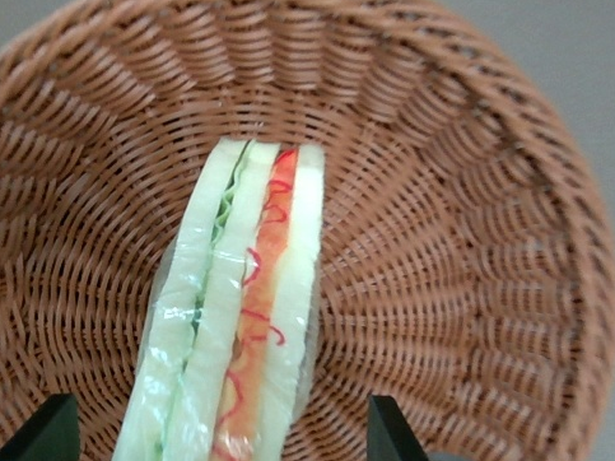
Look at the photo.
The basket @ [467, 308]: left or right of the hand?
Confirmed: right.

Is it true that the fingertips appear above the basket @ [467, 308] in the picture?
No.

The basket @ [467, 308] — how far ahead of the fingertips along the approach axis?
3.2 inches.

